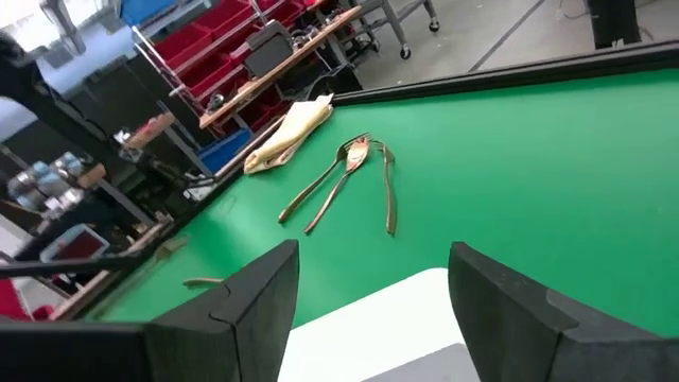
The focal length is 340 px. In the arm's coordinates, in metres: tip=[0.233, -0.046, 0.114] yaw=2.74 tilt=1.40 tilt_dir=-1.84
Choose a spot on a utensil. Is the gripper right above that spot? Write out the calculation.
Utensil: pixel (343, 150)
Going straight down, the gripper lands: below the picture
Gap right in the picture ≈ -0.090 m
Gap up in the picture ≈ 0.368 m
Picture right, in the arm's axes = (cos(yaw), sin(yaw)) = (cos(2.74), sin(2.74)) = (-0.920, 0.391)
Picture up, in the arm's axes = (-sin(yaw), cos(yaw)) = (-0.391, -0.920)
Move = gap right × picture right + gap up × picture up = -0.090 × (-0.920, 0.391) + 0.368 × (-0.391, -0.920) = (-0.061, -0.374) m
Goal = tip + move = (0.233, -0.046) + (-0.061, -0.374) = (0.172, -0.420) m
Distance to move = √((-0.061)² + (-0.374)²) = 0.379 m
Lined up (within 0.02 m)? 0.379 ≥ 0.02, so no
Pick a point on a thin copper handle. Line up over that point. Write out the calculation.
Thin copper handle: pixel (343, 179)
Going straight down, the gripper lands: below the picture
Gap right in the picture ≈ -0.097 m
Gap up in the picture ≈ 0.306 m
Picture right, in the arm's axes = (cos(yaw), sin(yaw)) = (cos(2.74), sin(2.74)) = (-0.920, 0.391)
Picture up, in the arm's axes = (-sin(yaw), cos(yaw)) = (-0.391, -0.920)
Move = gap right × picture right + gap up × picture up = -0.097 × (-0.920, 0.391) + 0.306 × (-0.391, -0.920) = (-0.030, -0.319) m
Goal = tip + move = (0.233, -0.046) + (-0.030, -0.319) = (0.203, -0.365) m
Distance to move = √((-0.030)² + (-0.319)²) = 0.320 m
Lined up before the move (within 0.02 m)? 0.320 ≥ 0.02, so no
